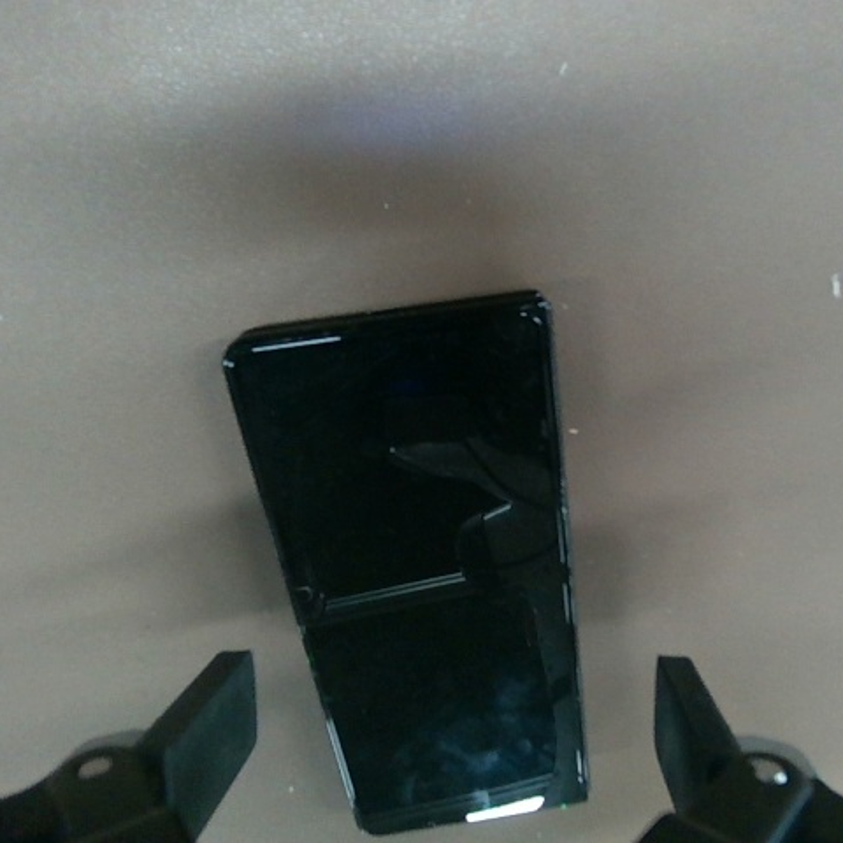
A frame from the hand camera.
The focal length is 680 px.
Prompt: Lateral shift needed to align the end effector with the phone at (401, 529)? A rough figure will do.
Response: 15 mm left

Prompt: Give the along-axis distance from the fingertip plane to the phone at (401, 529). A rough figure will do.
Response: ~5 mm

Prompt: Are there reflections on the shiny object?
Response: Yes, there are.

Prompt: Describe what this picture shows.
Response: A glossy black rectangular object, which looks like a phone, lies on a plain greyish-brown surface, with two dark gripper fingers at the bottom corners.

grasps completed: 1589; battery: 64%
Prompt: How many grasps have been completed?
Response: 1589 grasps

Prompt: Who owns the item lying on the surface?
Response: Can't tell from the photo.

